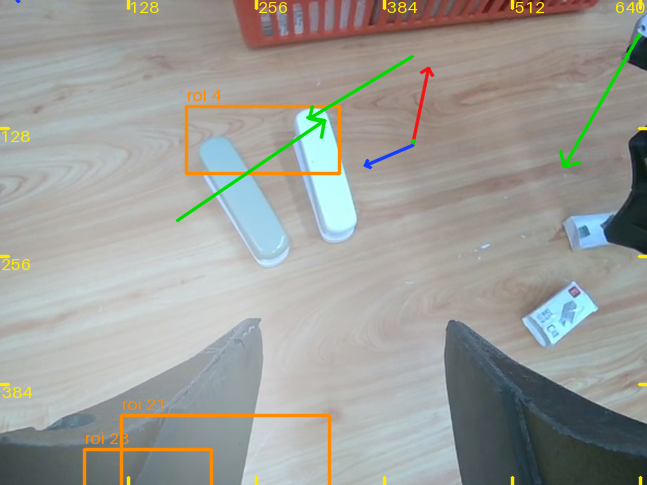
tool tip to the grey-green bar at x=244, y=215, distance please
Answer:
Roughly 239 millimetres.
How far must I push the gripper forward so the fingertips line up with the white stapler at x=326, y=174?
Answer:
Roughly 219 millimetres.
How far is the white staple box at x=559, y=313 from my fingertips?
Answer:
Roughly 303 millimetres.
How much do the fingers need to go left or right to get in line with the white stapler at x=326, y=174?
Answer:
Left 23 millimetres.
